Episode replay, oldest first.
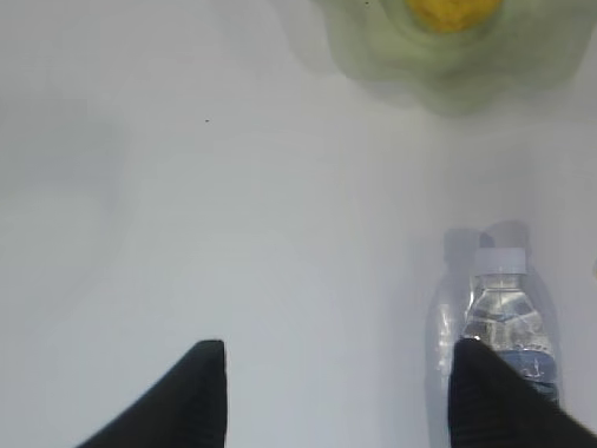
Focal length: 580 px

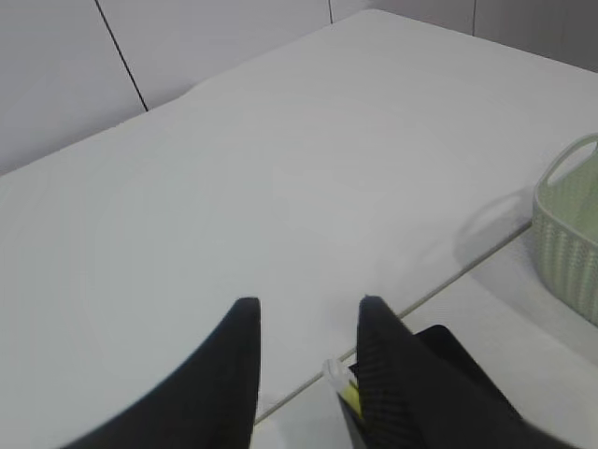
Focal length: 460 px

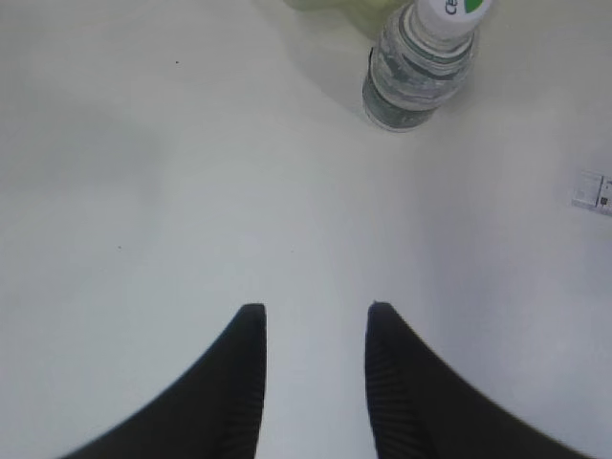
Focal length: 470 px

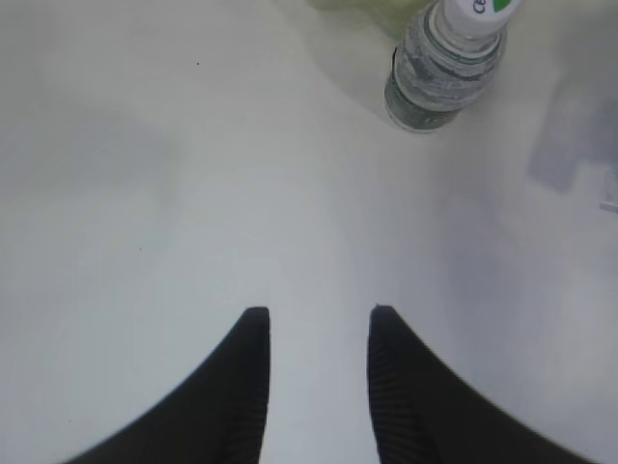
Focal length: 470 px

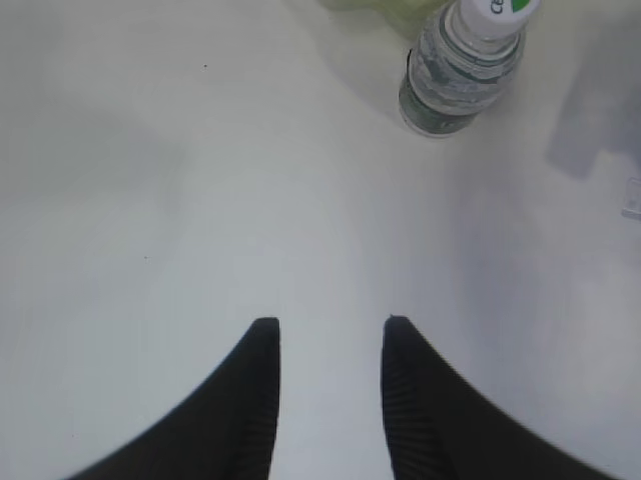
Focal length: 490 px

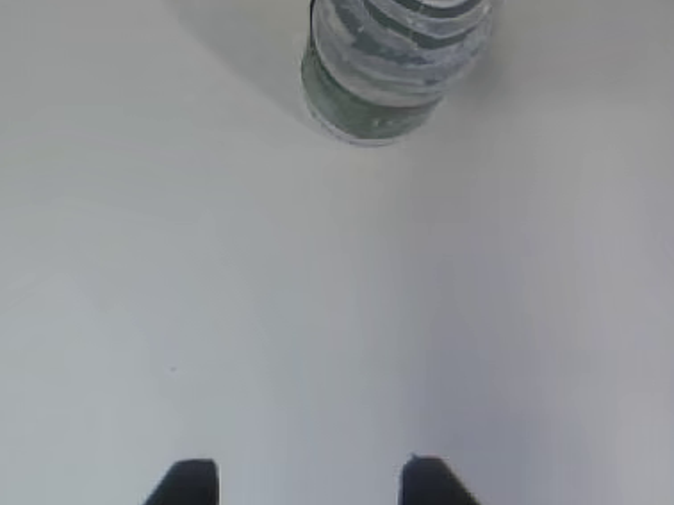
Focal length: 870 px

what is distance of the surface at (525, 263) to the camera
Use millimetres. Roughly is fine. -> Around 400 mm.
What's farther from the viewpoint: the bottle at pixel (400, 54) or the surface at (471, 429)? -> The surface at (471, 429).
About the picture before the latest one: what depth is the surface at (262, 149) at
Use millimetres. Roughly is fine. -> Around 397 mm.
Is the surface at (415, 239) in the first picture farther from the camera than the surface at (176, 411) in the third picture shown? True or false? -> True.
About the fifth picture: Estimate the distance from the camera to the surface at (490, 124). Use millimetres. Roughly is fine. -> Around 383 mm.
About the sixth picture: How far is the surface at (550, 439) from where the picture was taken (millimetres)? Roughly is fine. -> Around 394 mm.
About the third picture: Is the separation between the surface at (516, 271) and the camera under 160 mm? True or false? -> False.
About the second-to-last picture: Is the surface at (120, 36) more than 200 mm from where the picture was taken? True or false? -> True.
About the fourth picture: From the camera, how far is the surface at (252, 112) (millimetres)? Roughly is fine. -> Around 398 mm.
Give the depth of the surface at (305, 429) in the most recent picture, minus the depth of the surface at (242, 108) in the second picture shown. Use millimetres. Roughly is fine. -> -339 mm.
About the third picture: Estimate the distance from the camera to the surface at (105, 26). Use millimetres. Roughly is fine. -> Around 404 mm.
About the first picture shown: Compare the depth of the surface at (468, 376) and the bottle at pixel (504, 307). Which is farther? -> The bottle at pixel (504, 307).
